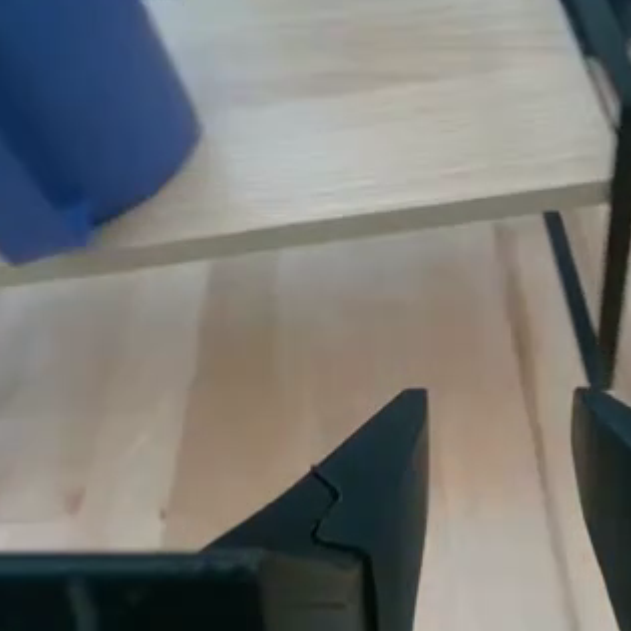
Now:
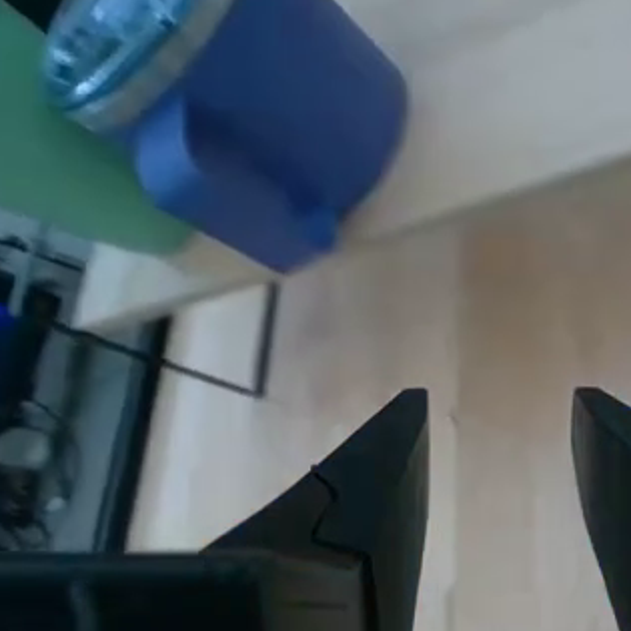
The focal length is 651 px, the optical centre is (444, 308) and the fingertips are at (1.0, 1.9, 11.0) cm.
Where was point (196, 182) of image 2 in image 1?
out of view
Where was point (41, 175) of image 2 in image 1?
out of view
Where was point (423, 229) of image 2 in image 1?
[191, 248]
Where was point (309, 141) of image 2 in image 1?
[88, 119]
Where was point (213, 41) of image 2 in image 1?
out of view
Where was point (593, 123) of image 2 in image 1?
[385, 180]
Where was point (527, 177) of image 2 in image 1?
[309, 216]
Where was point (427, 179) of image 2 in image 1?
[202, 208]
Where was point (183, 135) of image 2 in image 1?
out of view
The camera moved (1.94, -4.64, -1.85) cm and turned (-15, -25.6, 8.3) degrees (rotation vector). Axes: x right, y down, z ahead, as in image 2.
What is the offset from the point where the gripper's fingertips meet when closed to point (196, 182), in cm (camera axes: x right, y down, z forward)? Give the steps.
In image 1: out of view, so can't triangulate
Depth by eye ≈ 20.5 cm
Right of the camera = (x - centre x) · depth / focal length = (196 - 444) · 20.5 / 651 = -7.8 cm
Down from the camera = (y - centre y) · depth / focal length = (182 - 308) · 20.5 / 651 = -4.0 cm
From the fingertips = (right, down, depth) - fingertips = (-7.8, -4.0, 20.5) - (1.0, 1.9, 11.0) = (-8.8, -5.9, 9.5) cm
Between the fingers? no
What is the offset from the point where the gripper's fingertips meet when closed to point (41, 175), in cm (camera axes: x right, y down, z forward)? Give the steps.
In image 1: out of view, so can't triangulate
Depth by eye ≈ 27.5 cm
Right of the camera ≈ -17.2 cm
Down from the camera ≈ -5.7 cm
From the fingertips = (right, down, depth) - fingertips = (-17.2, -5.7, 27.5) - (1.0, 1.9, 11.0) = (-18.2, -7.6, 16.5) cm
Between the fingers? no
